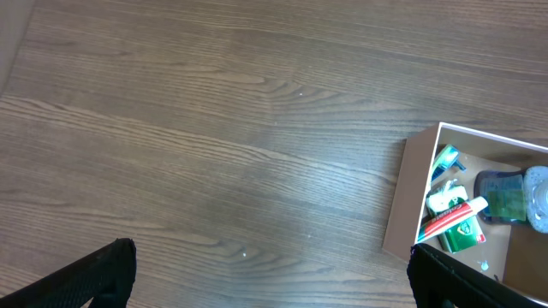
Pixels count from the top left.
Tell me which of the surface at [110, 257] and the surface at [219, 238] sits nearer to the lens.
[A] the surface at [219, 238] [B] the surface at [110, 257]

B

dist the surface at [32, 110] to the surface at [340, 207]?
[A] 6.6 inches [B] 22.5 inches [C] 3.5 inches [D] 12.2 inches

B

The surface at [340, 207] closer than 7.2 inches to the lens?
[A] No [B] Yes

A

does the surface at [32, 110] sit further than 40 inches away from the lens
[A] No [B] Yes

A

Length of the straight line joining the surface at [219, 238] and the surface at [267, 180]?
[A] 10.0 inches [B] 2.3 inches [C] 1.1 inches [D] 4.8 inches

D

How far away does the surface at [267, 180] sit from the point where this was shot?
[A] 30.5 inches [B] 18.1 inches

B

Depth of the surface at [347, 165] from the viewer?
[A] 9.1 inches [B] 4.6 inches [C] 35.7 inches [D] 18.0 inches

D

